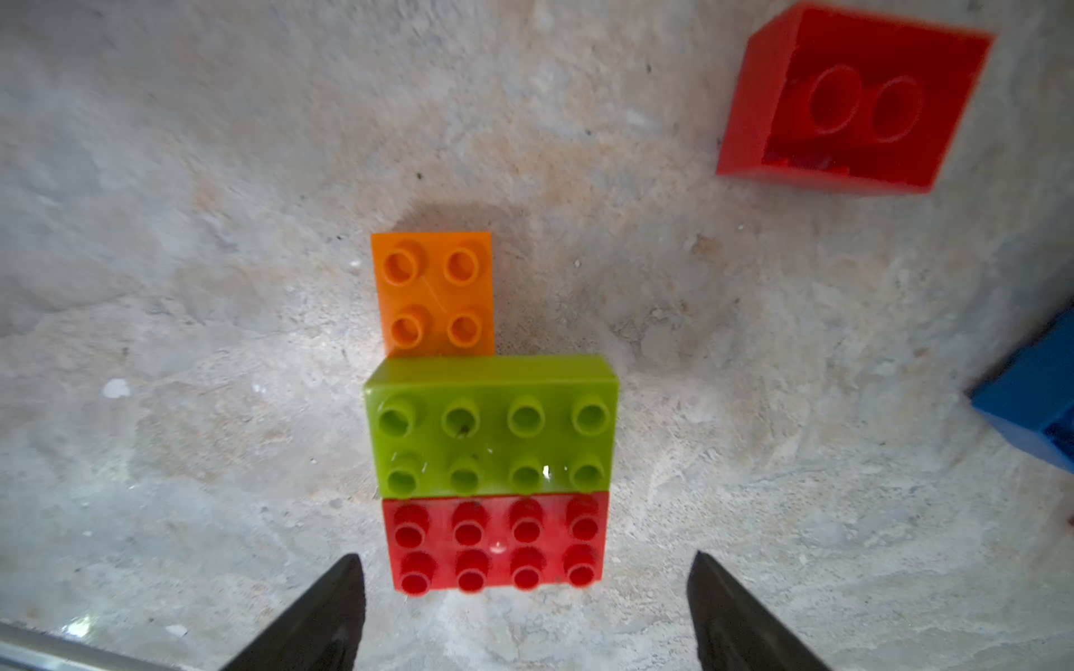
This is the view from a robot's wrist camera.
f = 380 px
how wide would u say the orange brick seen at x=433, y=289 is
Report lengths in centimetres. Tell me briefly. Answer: The orange brick seen at x=433, y=289 measures 3.1 centimetres across.
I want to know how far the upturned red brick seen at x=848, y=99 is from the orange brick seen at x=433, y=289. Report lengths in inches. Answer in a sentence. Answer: Going straight from the upturned red brick seen at x=848, y=99 to the orange brick seen at x=433, y=289 covers 4.4 inches.
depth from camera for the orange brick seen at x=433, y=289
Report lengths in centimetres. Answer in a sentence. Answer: The camera is separated from the orange brick seen at x=433, y=289 by 10.3 centimetres.
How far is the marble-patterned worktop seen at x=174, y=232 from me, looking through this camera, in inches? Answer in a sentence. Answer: The marble-patterned worktop seen at x=174, y=232 is at a depth of 4.5 inches.
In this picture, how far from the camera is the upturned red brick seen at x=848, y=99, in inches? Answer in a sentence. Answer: The z-distance from the camera to the upturned red brick seen at x=848, y=99 is 3.6 inches.
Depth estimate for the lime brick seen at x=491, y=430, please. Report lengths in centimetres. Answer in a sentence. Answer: From the lens, the lime brick seen at x=491, y=430 is about 9.8 centimetres away.
